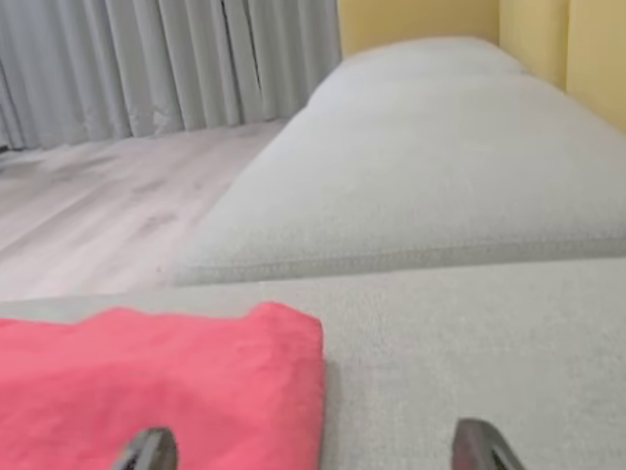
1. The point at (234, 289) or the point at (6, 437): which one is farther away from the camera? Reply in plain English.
The point at (234, 289), it's more distant.
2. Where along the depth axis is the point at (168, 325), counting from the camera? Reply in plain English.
That's 0.309 m.
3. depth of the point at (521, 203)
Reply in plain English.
Roughly 0.672 m from the viewpoint.
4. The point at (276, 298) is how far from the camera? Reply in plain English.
It's roughly 0.457 m from the lens.
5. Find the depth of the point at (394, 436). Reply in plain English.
The camera is 0.271 m from the point at (394, 436).
